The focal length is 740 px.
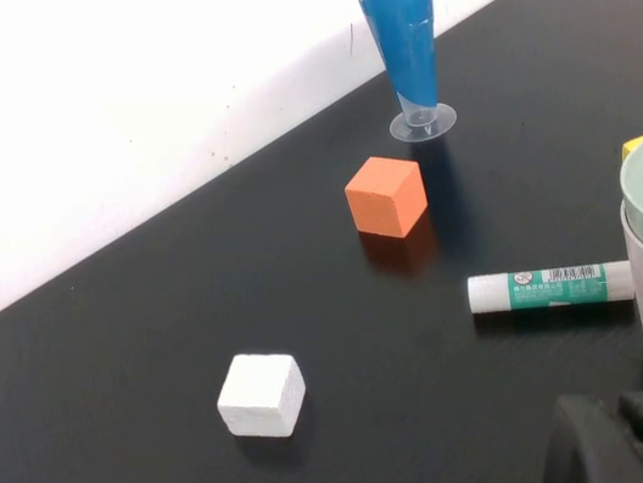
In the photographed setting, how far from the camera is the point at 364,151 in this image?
0.60 meters

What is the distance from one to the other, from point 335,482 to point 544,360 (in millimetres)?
123

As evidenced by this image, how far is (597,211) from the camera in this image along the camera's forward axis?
45.9cm

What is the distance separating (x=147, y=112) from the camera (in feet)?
1.90

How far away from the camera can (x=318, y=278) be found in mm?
488

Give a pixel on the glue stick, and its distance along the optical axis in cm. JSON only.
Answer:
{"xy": [552, 286], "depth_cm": 38.9}

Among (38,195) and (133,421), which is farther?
(38,195)

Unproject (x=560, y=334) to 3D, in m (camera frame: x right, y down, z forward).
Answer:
(0.126, 0.049, 0.391)

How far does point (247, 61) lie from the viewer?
614mm

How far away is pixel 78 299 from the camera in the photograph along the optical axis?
54.9 centimetres

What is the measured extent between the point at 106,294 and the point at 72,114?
133mm

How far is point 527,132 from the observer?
55.3cm

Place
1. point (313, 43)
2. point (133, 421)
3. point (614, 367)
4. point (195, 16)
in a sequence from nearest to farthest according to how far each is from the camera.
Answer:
point (614, 367), point (133, 421), point (195, 16), point (313, 43)

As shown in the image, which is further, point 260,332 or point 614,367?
point 260,332

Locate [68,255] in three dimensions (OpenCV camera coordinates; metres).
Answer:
(-0.197, 0.011, 0.583)

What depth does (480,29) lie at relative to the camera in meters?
0.72

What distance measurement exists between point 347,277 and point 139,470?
6.78 inches

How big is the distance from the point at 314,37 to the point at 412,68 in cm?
13.1
